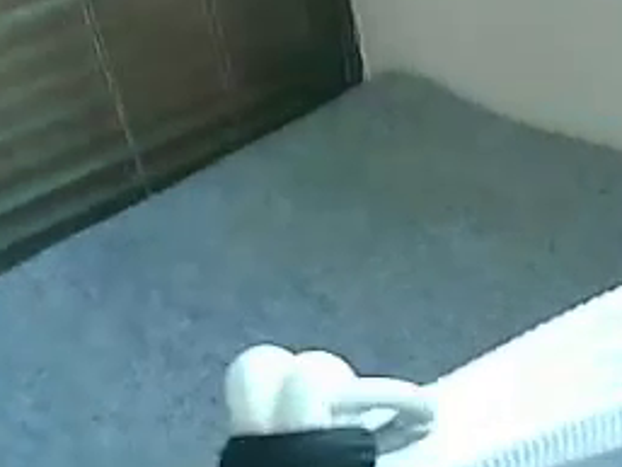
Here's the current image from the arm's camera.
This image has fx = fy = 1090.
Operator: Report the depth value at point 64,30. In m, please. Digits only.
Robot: 0.856
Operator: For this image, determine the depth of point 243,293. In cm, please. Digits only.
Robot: 72.7
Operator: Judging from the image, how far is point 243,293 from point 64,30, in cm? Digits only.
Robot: 27.4
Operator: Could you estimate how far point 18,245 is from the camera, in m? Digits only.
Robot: 0.872
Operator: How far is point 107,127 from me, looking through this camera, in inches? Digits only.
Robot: 35.3
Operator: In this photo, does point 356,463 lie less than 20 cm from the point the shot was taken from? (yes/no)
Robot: yes
